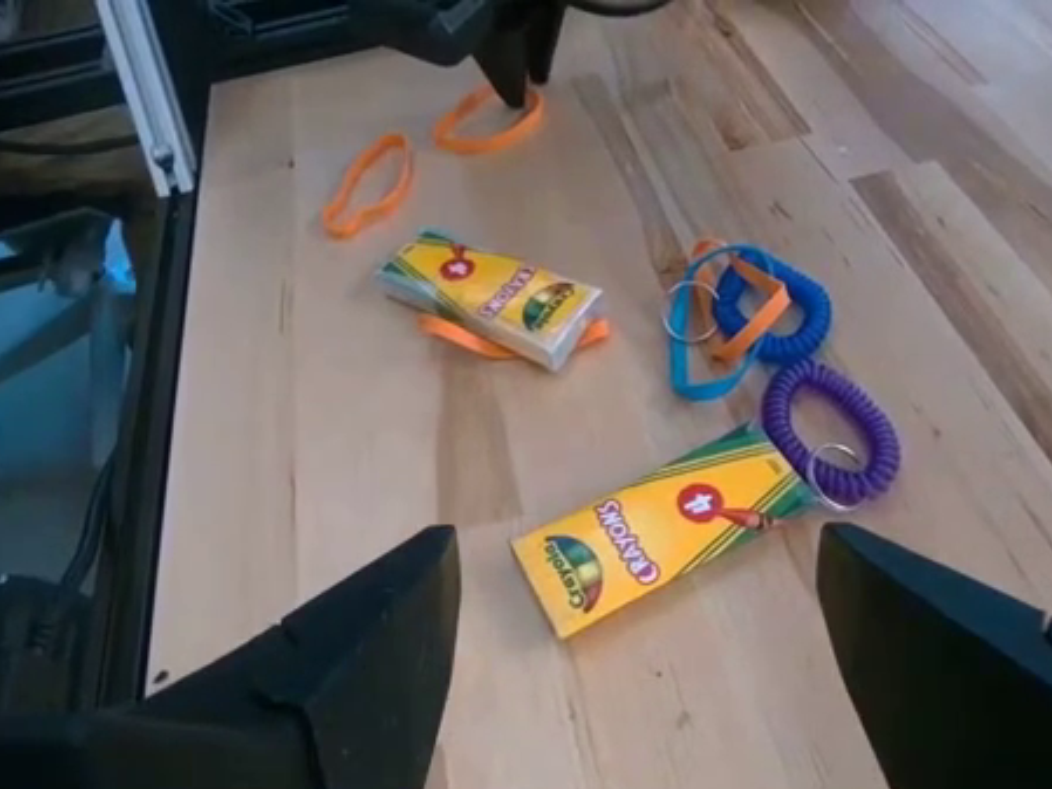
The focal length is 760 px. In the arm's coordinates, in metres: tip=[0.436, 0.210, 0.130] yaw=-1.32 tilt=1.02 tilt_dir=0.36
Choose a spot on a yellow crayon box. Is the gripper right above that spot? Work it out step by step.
Yellow crayon box: at (652, 530)
Where the gripper would land: (701, 766)
Offset right in the picture ≈ -0.009 m
Offset up in the picture ≈ 0.069 m
Picture right, in the arm's axes = (cos(yaw), sin(yaw)) = (cos(-1.32), sin(-1.32)) = (0.248, -0.969)
Picture up, in the arm's axes = (-sin(yaw), cos(yaw)) = (0.969, 0.248)
Move = offset right × picture right + offset up × picture up = -0.009 × (0.248, -0.969) + 0.069 × (0.969, 0.248) = (0.065, 0.026) m
New position = tip + move = (0.436, 0.210) + (0.065, 0.026) = (0.501, 0.236) m
Length of the move = √(0.065² + 0.026²) = 0.070 m
Lined up (within 0.02 m)? 0.070 ≥ 0.02, so no
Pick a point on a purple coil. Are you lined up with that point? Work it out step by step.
Purple coil: at (851, 488)
Where the gripper would land: (701, 766)
Offset right in the picture ≈ 0.058 m
Offset up in the picture ≈ 0.085 m
Picture right, in the arm's axes = (cos(yaw), sin(yaw)) = (cos(-1.32), sin(-1.32)) = (0.248, -0.969)
Picture up, in the arm's axes = (-sin(yaw), cos(yaw)) = (0.969, 0.248)
Move = offset right × picture right + offset up × picture up = 0.058 × (0.248, -0.969) + 0.085 × (0.969, 0.248) = (0.097, -0.035) m
New position = tip + move = (0.436, 0.210) + (0.097, -0.035) = (0.533, 0.175) m
Length of the move = √(0.097² + (-0.035)²) = 0.103 m
Lined up (within 0.02 m)? 0.103 ≥ 0.02, so no
